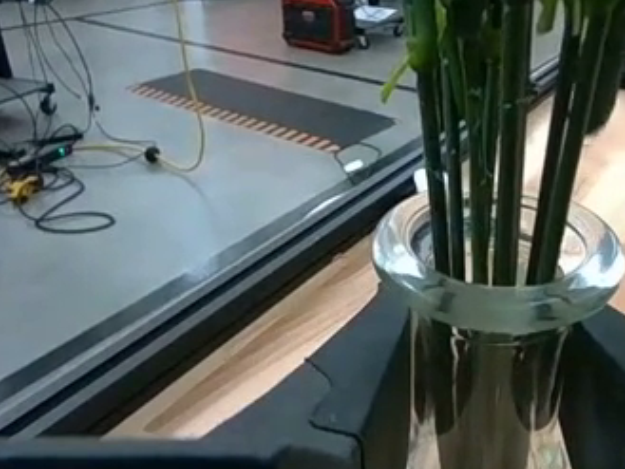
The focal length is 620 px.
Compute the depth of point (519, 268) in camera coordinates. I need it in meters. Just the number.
0.085
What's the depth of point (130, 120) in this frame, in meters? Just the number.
2.980
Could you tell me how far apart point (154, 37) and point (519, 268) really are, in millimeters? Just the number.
4550
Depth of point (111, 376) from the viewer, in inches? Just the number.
10.1
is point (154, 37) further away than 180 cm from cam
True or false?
True
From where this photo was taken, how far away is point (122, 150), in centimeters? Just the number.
268.2
